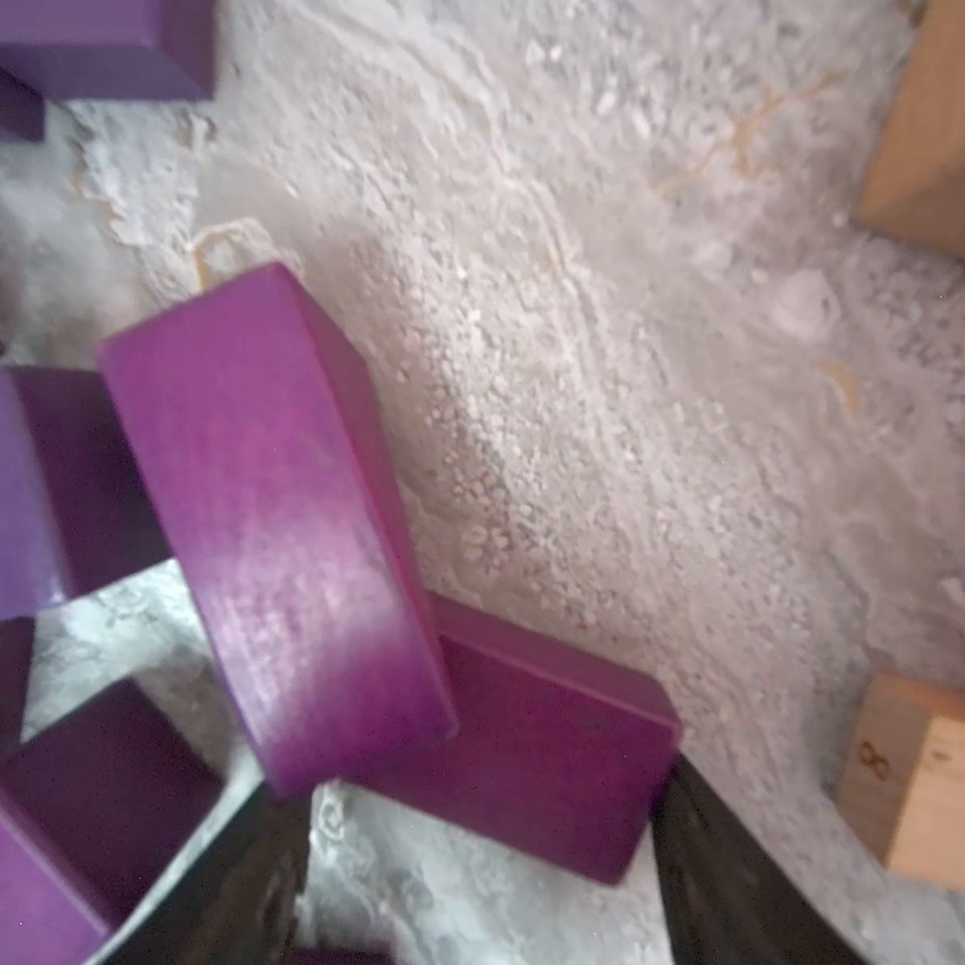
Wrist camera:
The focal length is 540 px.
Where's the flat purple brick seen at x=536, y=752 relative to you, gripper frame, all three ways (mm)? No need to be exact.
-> Right 9 millimetres, up 13 millimetres and back 4 millimetres.
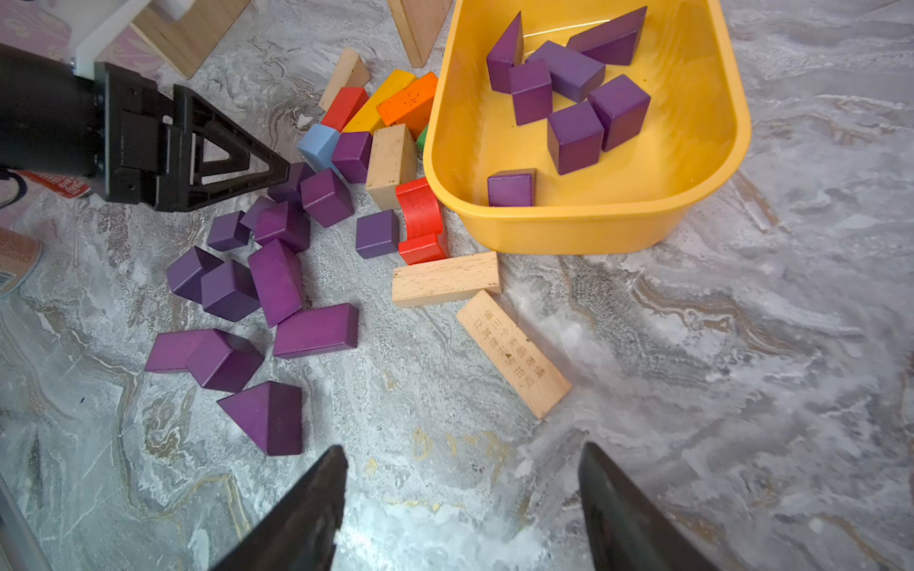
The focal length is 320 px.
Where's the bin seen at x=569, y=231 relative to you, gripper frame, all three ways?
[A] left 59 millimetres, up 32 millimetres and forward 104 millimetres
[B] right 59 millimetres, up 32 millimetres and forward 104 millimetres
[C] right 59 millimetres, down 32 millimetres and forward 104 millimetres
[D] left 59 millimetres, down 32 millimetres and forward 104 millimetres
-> B
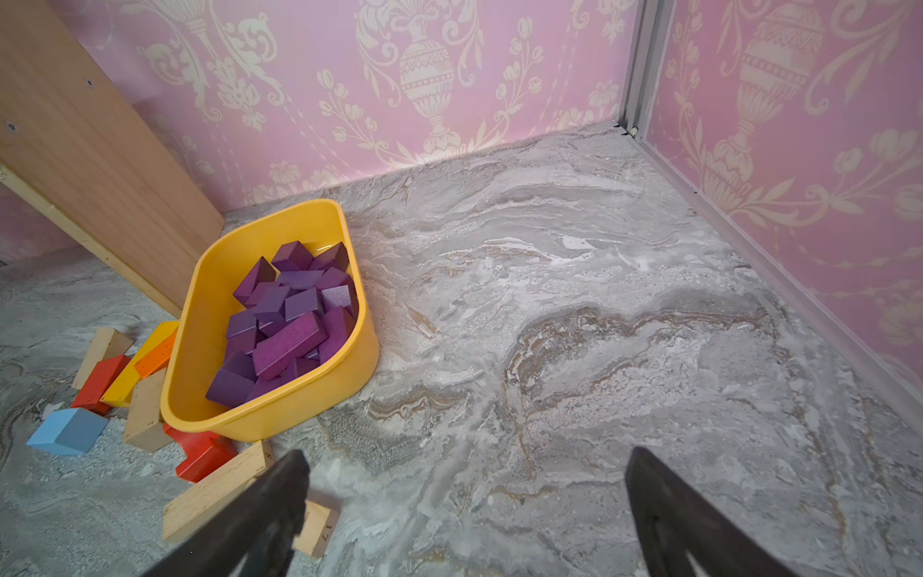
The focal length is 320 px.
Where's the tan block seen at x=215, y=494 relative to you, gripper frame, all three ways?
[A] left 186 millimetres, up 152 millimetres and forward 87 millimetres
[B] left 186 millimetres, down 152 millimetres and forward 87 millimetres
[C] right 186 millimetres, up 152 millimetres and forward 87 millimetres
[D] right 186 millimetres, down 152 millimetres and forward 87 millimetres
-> B
